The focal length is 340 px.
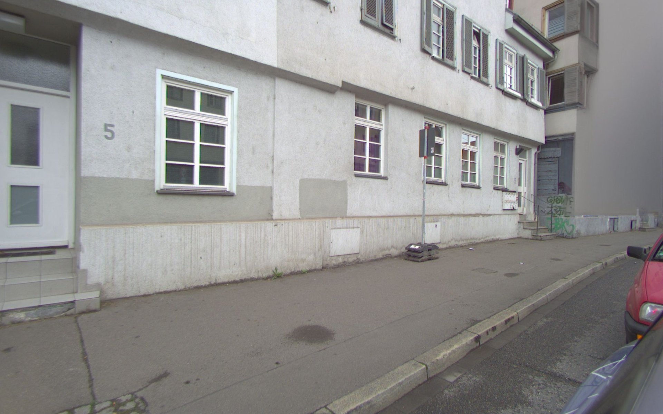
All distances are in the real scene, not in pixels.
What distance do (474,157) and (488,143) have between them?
0.68 metres

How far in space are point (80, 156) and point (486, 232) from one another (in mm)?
10565

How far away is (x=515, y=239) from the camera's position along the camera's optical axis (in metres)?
11.7

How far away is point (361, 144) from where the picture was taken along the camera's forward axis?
26.1ft

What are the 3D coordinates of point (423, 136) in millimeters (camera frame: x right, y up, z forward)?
(2254, 1495, 8007)

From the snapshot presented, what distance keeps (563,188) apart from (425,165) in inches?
337

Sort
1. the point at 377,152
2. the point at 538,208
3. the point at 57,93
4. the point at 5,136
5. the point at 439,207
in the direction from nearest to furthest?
the point at 5,136, the point at 57,93, the point at 377,152, the point at 439,207, the point at 538,208

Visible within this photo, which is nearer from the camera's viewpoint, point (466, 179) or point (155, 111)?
point (155, 111)

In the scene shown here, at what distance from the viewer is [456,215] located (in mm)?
9771

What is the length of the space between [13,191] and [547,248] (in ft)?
38.5

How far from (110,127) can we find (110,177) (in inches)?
24.8

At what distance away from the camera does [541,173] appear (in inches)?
567

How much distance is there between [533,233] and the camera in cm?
1231

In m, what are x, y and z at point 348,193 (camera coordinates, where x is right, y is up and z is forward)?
(0.44, 0.19, 7.17)

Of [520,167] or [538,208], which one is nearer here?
[520,167]

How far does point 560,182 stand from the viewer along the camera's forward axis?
13.8 meters

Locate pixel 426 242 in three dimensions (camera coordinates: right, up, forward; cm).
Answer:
(232, -88, 797)

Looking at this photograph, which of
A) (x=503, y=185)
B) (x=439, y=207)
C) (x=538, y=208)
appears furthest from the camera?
(x=538, y=208)

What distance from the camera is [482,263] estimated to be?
24.5ft

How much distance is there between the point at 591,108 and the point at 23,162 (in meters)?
17.8

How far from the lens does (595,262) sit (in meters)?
7.88

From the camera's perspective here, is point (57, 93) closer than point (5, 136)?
No

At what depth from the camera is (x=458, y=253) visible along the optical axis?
8625 millimetres
